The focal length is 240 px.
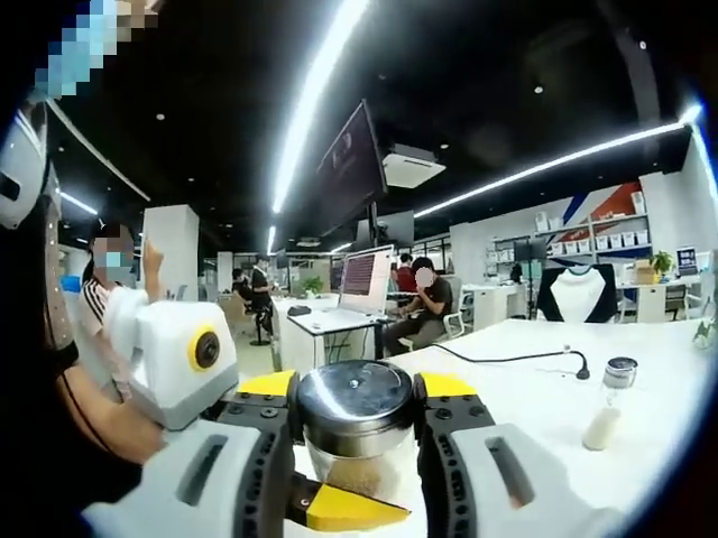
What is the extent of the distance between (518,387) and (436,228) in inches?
223.42

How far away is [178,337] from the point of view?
9.6cm

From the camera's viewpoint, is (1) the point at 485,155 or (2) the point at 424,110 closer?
(2) the point at 424,110

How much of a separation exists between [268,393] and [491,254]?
19.762 ft

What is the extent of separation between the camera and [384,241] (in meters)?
2.071

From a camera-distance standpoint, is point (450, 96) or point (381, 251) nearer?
point (381, 251)

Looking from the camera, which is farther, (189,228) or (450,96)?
(189,228)

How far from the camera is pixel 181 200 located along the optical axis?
363.8 centimetres

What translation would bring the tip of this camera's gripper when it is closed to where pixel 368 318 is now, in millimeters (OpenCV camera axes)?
(29, 108, 619)

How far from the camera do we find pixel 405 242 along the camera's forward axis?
1957 mm

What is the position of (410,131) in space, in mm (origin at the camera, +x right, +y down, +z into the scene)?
(652, -1643, 2454)

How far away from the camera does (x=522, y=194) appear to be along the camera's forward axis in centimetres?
412.2

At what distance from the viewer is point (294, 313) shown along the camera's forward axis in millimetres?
872

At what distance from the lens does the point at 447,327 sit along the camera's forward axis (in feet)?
6.157

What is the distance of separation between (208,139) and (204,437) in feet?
10.472

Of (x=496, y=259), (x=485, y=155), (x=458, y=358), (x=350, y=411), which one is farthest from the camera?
(x=496, y=259)

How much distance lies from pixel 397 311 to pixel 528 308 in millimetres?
2694

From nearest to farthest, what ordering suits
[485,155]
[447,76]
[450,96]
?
[447,76] → [450,96] → [485,155]

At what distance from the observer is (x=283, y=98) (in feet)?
5.823

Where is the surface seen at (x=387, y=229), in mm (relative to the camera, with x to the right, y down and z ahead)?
(284, -347, 2081)

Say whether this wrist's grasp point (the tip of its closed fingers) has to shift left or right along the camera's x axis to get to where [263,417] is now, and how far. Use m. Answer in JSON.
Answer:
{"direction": "left", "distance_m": 0.042}

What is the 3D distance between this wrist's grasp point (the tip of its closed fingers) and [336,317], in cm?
68.2

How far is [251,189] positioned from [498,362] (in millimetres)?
4281

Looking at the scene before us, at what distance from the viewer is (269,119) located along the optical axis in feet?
6.816

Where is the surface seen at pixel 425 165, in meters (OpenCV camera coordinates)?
(0.947, -1.393, 2.892)

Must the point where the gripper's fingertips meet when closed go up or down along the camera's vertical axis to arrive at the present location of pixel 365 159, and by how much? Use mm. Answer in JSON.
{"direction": "up", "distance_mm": 390}

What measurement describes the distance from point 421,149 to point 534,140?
169.2cm
